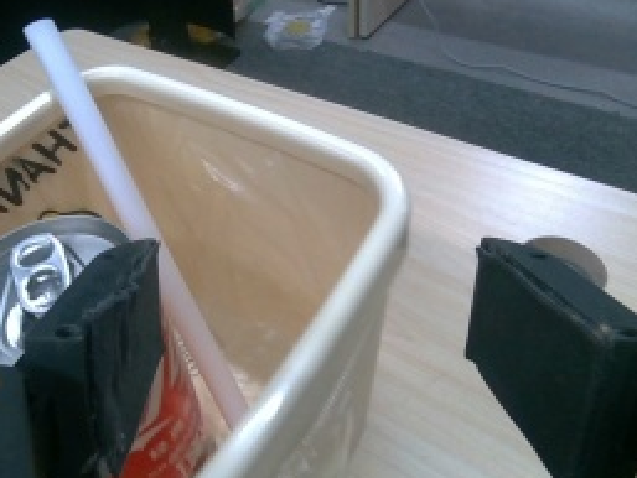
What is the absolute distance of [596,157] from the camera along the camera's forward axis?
1385mm

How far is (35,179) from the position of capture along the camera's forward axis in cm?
21.5

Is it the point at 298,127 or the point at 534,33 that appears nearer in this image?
the point at 298,127

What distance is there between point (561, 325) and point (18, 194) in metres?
0.205

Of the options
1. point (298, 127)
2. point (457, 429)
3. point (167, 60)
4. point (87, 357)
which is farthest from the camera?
point (167, 60)

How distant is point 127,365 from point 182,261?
0.709 feet

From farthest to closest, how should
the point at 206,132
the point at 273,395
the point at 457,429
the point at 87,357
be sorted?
the point at 457,429 > the point at 206,132 > the point at 273,395 > the point at 87,357

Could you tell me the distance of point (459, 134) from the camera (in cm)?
146.2

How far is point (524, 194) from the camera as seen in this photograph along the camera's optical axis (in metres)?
0.376

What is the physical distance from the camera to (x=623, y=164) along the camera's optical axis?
1365mm

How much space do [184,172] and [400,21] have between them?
5.949ft

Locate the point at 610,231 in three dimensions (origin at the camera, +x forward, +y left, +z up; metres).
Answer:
(0.353, -0.181, 0.005)

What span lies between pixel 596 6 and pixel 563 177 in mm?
1826

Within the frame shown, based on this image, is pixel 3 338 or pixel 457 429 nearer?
pixel 3 338

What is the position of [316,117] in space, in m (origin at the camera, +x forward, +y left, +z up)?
(0.445, 0.003, 0.100)

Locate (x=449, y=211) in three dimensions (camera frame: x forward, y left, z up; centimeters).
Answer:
(36.8, -8.6, 1.8)

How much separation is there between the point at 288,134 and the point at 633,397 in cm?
14.0

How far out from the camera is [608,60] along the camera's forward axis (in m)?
1.666

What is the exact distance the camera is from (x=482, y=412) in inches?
10.83

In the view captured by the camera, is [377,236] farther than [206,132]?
No

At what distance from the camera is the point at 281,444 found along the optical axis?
0.128 metres

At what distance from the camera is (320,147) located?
18.4 cm

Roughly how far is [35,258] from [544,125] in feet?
4.982
